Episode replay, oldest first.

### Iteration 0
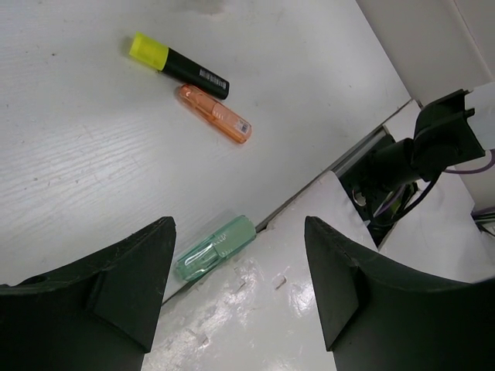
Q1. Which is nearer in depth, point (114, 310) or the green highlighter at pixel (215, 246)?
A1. point (114, 310)

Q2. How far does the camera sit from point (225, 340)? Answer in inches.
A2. 9.8

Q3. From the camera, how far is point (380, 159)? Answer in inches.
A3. 17.1


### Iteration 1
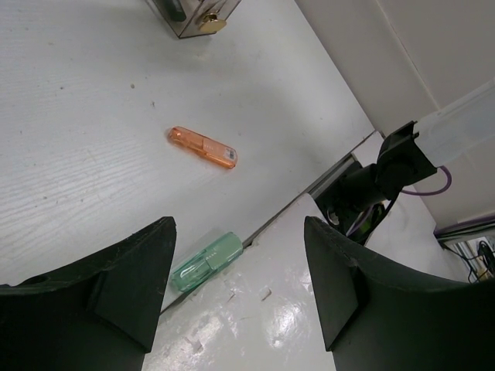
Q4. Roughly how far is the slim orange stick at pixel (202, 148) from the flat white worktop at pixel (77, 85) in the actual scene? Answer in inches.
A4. 5.2

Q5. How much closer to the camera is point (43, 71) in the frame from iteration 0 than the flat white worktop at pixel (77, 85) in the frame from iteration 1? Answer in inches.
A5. 1.9

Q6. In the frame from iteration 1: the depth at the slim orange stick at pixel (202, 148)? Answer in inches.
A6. 13.4


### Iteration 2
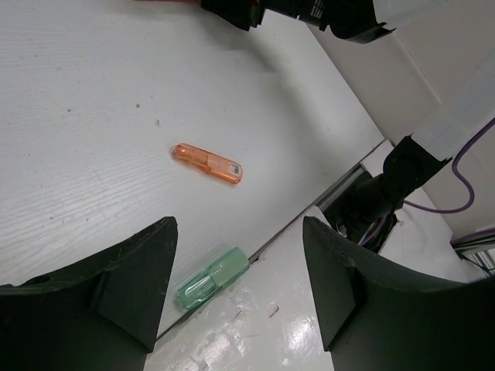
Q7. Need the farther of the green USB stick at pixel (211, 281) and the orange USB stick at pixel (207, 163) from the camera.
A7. orange USB stick

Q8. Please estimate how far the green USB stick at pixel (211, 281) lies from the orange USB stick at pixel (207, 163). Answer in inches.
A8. 5.1

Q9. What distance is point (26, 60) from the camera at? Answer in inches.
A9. 10.8


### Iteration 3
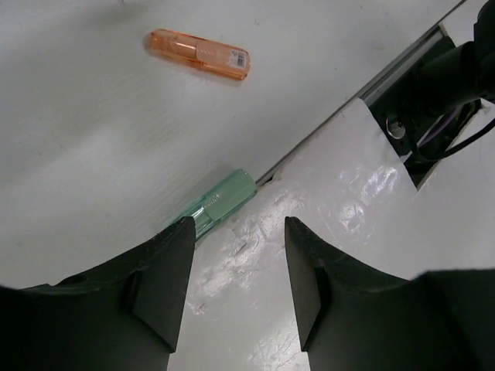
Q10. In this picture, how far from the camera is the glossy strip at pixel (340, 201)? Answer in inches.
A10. 11.9

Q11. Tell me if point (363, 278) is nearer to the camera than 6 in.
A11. Yes

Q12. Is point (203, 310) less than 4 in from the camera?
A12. No


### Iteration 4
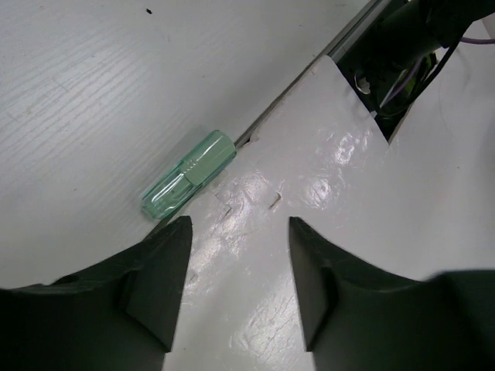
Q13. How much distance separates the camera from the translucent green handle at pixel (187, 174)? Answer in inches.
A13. 8.5

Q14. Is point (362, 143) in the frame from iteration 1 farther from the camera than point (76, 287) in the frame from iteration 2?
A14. Yes

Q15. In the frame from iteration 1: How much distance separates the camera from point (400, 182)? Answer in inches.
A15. 16.5

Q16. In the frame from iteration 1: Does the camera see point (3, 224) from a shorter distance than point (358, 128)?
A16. Yes

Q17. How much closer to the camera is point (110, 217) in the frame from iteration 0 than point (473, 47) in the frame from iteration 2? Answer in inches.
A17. 14.0

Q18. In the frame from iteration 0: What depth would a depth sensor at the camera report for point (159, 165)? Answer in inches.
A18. 10.5

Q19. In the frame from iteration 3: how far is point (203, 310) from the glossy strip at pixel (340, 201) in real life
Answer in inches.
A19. 6.5

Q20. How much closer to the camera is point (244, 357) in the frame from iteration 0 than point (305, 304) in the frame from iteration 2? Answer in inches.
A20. 3.7

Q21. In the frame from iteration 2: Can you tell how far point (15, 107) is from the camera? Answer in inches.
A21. 9.9

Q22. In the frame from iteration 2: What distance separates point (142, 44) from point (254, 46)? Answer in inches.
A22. 9.1

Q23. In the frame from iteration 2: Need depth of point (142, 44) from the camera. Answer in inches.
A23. 14.7

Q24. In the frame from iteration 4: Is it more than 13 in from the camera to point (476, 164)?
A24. Yes

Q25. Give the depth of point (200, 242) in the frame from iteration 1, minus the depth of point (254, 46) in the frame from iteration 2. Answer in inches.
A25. -9.4

